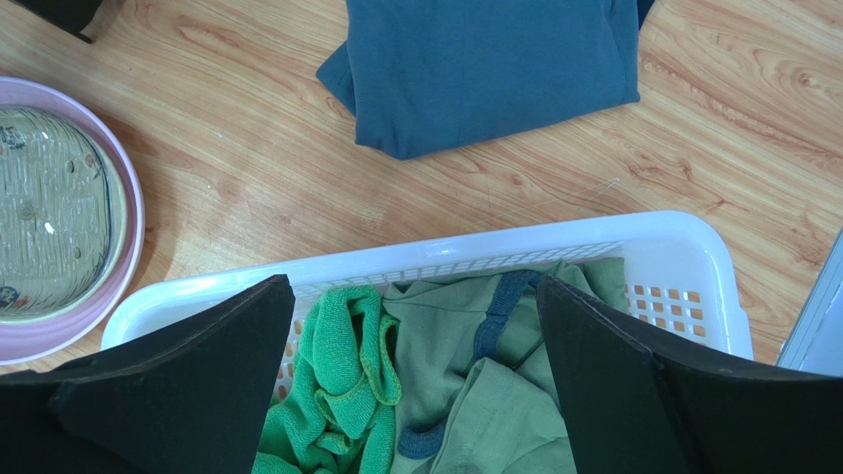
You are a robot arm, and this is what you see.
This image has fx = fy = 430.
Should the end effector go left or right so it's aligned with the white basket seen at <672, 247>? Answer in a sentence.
With respect to the fingers, the white basket seen at <672, 247> is located on the right.
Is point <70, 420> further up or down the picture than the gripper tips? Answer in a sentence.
Point <70, 420> is further down in the picture.
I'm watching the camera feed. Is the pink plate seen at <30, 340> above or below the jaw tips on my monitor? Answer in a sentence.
In the image, the pink plate seen at <30, 340> is below the jaw tips.
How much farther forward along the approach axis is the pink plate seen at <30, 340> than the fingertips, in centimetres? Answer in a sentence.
Depth-wise, along the approach, the pink plate seen at <30, 340> lies in front of the fingers by 5.2cm.
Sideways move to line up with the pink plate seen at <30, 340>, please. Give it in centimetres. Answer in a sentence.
The TCP must translate sideways to align with the pink plate seen at <30, 340>, by 27.7cm left.
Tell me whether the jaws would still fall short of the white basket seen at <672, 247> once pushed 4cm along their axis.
Yes.
